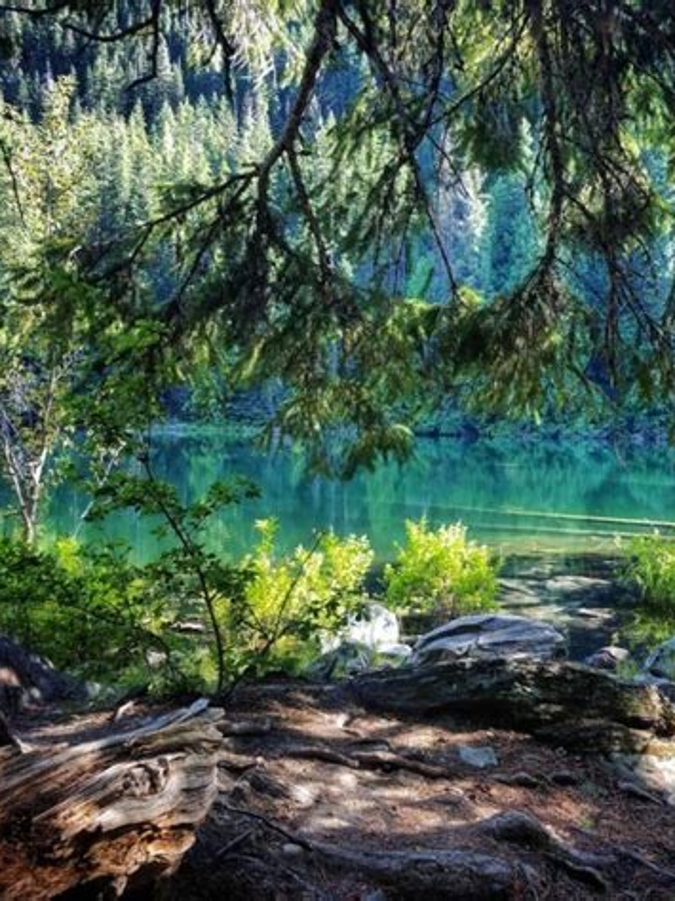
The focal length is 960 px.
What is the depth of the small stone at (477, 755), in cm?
558.6
